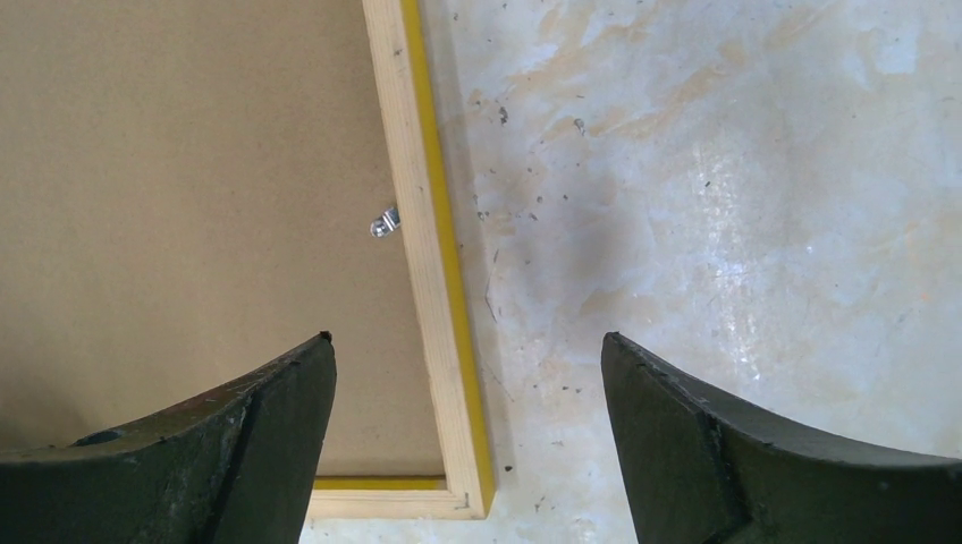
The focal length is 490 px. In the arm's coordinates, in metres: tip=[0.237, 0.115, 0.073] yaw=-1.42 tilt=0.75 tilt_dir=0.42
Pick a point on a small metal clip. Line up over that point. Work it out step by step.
Small metal clip: at (386, 223)
Where the gripper would land: (505, 302)
Error right in the image ≈ -0.048 m
Error up in the image ≈ 0.034 m
Image right, in the arm's axes = (cos(yaw), sin(yaw)) = (cos(-1.42), sin(-1.42)) = (0.150, -0.989)
Image up, in the arm's axes = (-sin(yaw), cos(yaw)) = (0.989, 0.150)
Move = error right × image right + error up × image up = -0.048 × (0.150, -0.989) + 0.034 × (0.989, 0.150) = (0.026, 0.053) m
Goal = tip + move = (0.237, 0.115) + (0.026, 0.053) = (0.263, 0.168) m
Length of the move = √(0.026² + 0.053²) = 0.059 m
Lined up before the move (within 0.02 m)? 0.059 ≥ 0.02, so no
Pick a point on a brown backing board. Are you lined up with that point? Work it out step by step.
Brown backing board: at (195, 172)
Where the gripper would land: (505, 302)
Error right in the image ≈ -0.145 m
Error up in the image ≈ 0.055 m
Image right, in the arm's axes = (cos(yaw), sin(yaw)) = (cos(-1.42), sin(-1.42)) = (0.150, -0.989)
Image up, in the arm's axes = (-sin(yaw), cos(yaw)) = (0.989, 0.150)
Move = error right × image right + error up × image up = -0.145 × (0.150, -0.989) + 0.055 × (0.989, 0.150) = (0.033, 0.152) m
Goal = tip + move = (0.237, 0.115) + (0.033, 0.152) = (0.270, 0.267) m
Length of the move = √(0.033² + 0.152²) = 0.156 m
Lined up (within 0.02 m)? 0.156 ≥ 0.02, so no
